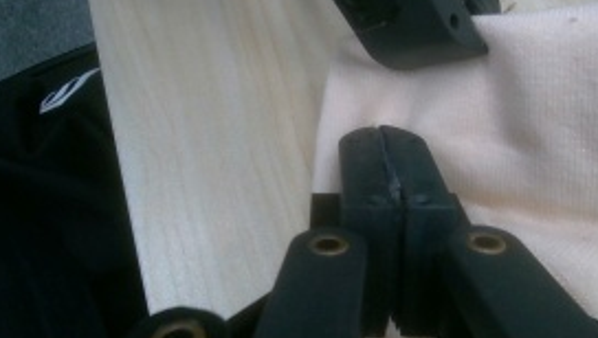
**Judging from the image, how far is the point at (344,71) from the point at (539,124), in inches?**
About 2.0in

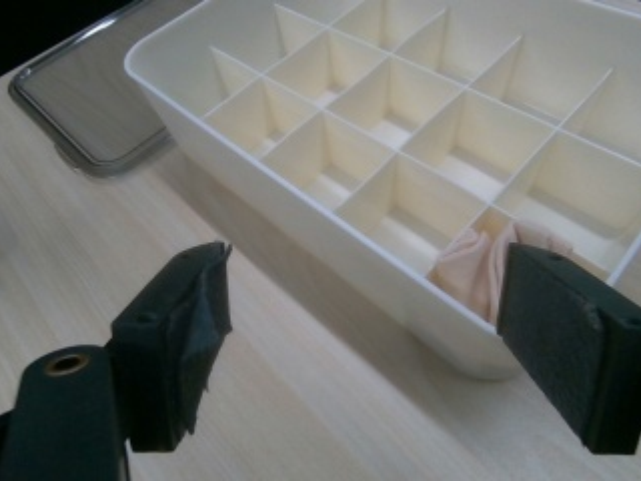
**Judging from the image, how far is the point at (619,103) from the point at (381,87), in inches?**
About 5.7in

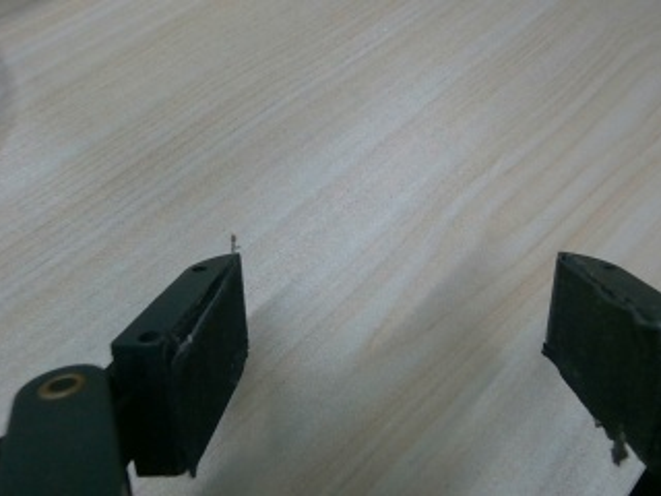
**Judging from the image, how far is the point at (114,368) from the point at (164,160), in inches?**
About 3.1in

